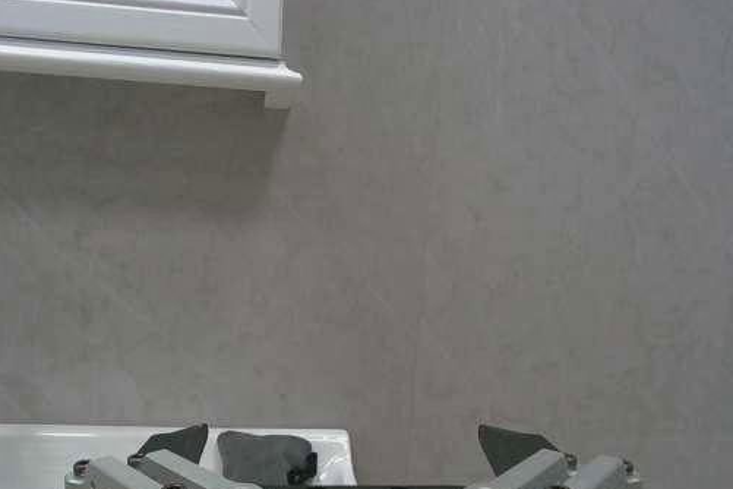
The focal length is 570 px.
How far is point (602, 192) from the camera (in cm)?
66.4
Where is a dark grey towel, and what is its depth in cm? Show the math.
Pixel: (272, 460)
Edges: (221, 456), (316, 463)
Size in pixels = sqrt((316 - 221)**2 + (463 - 456)**2) = 95 px
Physical size ~ 10.2 cm
Depth = focal length * physical size / size in pixels = 570 * 10.2 / 95 = 61.2 cm
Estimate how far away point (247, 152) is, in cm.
61.1
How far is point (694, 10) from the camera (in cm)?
63.8
